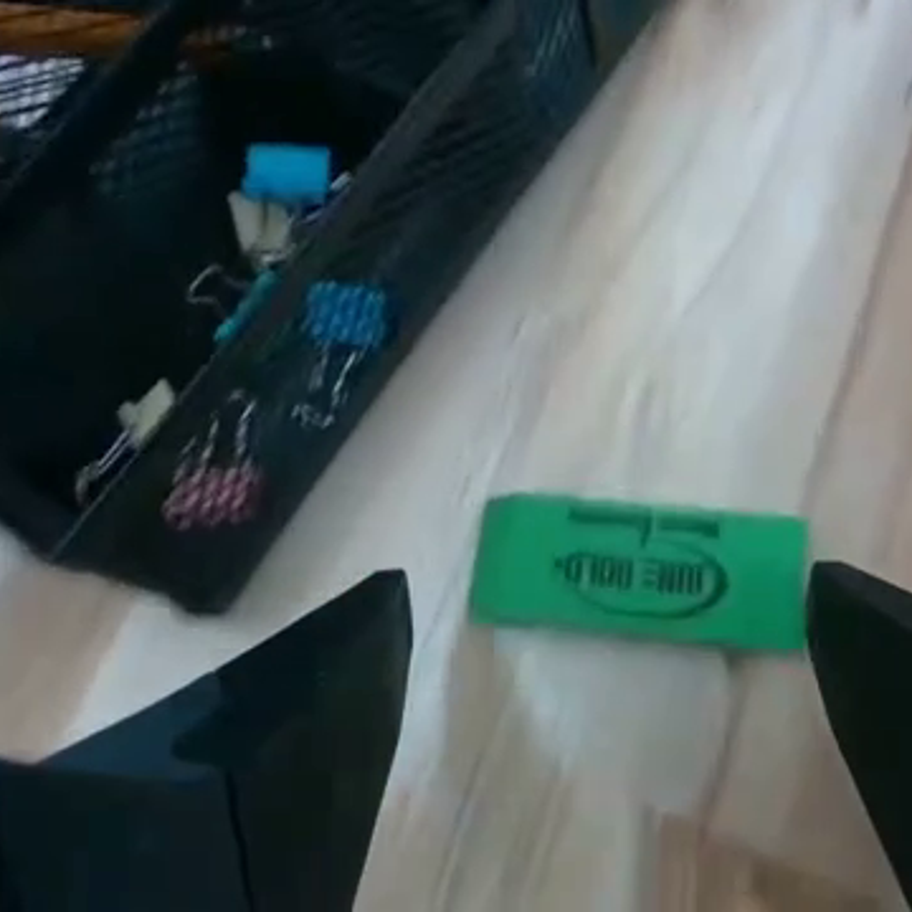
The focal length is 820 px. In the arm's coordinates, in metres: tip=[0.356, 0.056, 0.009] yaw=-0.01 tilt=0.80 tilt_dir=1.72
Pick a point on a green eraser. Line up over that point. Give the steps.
Green eraser: pixel (682, 573)
Spot straight below the gripper: (622, 627)
Error right in the image ≈ 0.009 m
Error up in the image ≈ 0.008 m
Image right, in the arm's axes = (cos(yaw), sin(yaw)) = (cos(-0.01), sin(-0.01)) = (1.000, -0.010)
Image up, in the arm's axes = (-sin(yaw), cos(yaw)) = (0.010, 1.000)
Move = error right × image right + error up × image up = 0.009 × (1.000, -0.010) + 0.008 × (0.010, 1.000) = (0.009, 0.008) m
New position = tip + move = (0.356, 0.056) + (0.009, 0.008) = (0.365, 0.064) m
Length of the move = √(0.009² + 0.008²) = 0.012 m
Lined up before moving (within 0.02 m)? 0.012 < 0.02, so yes
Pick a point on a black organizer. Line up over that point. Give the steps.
Black organizer: pixel (469, 100)
Spot straight below the gripper: (622, 627)
Error right in the image ≈ -0.018 m
Error up in the image ≈ 0.076 m
Image right, in the arm's axes = (cos(yaw), sin(yaw)) = (cos(-0.01), sin(-0.01)) = (1.000, -0.010)
Image up, in the arm's axes = (-sin(yaw), cos(yaw)) = (0.010, 1.000)
Move = error right × image right + error up × image up = -0.018 × (1.000, -0.010) + 0.076 × (0.010, 1.000) = (-0.017, 0.076) m
New position = tip + move = (0.356, 0.056) + (-0.017, 0.076) = (0.339, 0.132) m
Length of the move = √((-0.017)² + 0.076²) = 0.078 m
Lined up before moving (within 0.02 m)? 0.078 ≥ 0.02, so no
